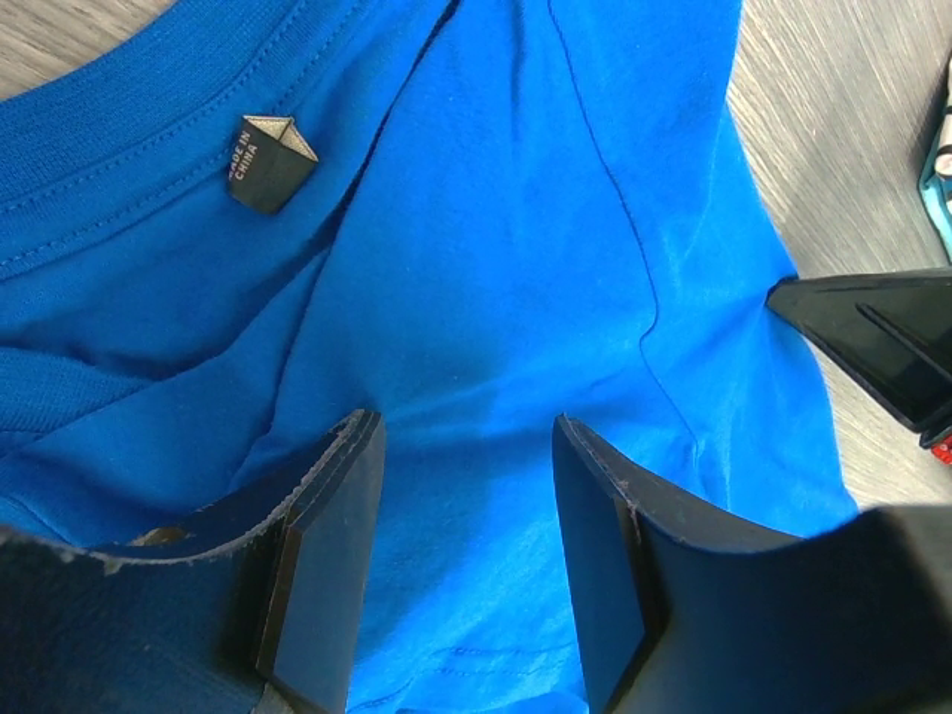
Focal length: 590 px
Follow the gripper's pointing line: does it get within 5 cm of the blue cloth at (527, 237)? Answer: yes
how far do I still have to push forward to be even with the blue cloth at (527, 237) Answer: The fingertips would draw even with the blue cloth at (527, 237) after a forward move of 5.3 cm.
